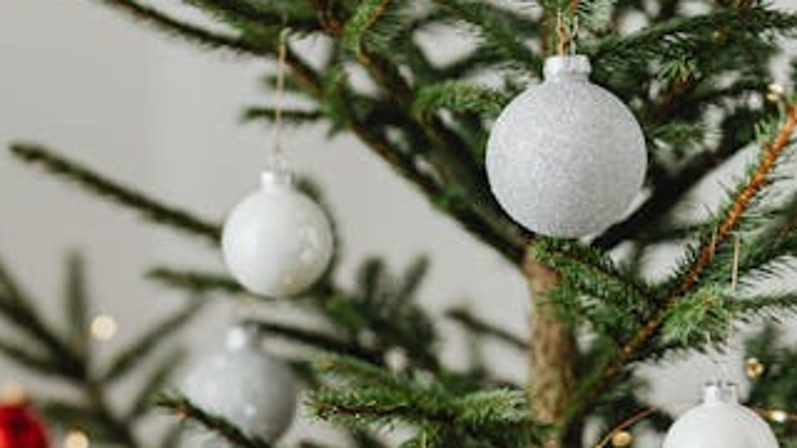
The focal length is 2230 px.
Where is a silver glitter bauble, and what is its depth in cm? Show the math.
Position in the image: (566, 153)
Edge pixels: (566, 56), (566, 235)
Size in the image = 235 - 56 = 179 px
Physical size ≈ 8.1 cm
Distance from the camera = focal length · physical size / size in the image = 2230 · 8.1 / 179 = 100.9 cm
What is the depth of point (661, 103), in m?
1.119
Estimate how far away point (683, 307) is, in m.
1.011
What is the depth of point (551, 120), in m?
1.002
